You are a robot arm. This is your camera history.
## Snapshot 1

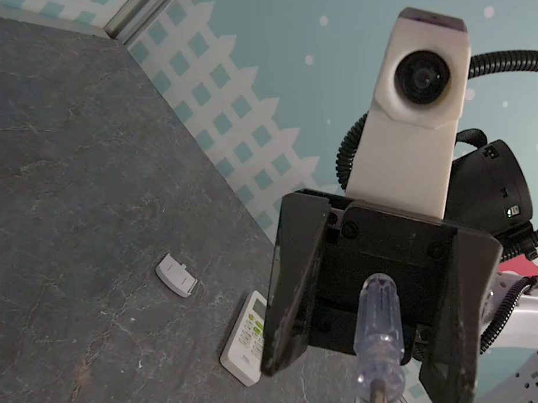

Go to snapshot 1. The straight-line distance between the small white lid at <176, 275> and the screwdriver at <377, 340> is 450 millimeters.
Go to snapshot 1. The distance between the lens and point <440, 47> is 145 millimeters.
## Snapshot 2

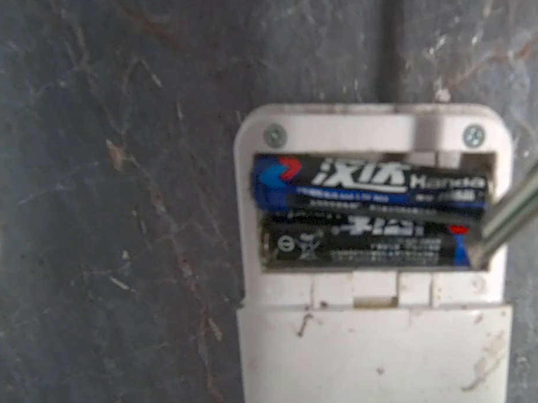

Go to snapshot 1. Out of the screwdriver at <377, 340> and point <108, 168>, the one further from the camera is point <108, 168>.
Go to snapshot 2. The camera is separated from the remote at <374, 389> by 73 millimeters.
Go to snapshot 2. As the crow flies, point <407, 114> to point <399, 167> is 9 millimeters.
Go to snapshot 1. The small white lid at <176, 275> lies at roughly 535 millimeters from the camera.
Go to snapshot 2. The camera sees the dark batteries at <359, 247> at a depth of 73 millimeters.
